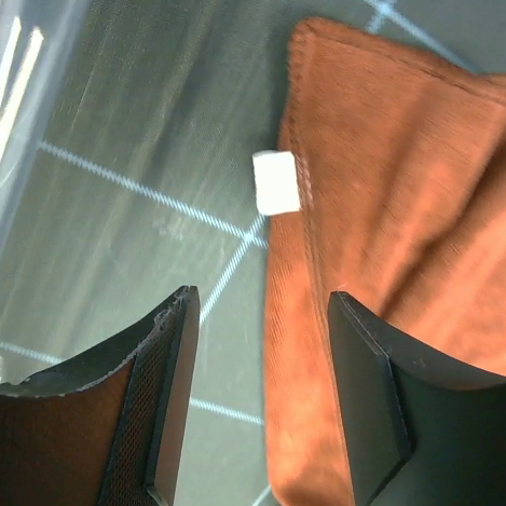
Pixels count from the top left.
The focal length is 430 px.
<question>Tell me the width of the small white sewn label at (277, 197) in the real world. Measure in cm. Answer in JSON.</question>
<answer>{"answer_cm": 1.7}</answer>
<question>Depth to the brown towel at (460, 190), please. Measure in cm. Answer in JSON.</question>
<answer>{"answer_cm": 18.4}</answer>
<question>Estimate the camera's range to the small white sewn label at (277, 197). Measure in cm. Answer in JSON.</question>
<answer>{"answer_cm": 17.8}</answer>
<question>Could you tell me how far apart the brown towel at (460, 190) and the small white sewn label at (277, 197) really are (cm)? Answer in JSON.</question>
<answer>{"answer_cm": 8.0}</answer>
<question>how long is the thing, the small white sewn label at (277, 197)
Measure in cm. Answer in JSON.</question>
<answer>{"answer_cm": 2.7}</answer>
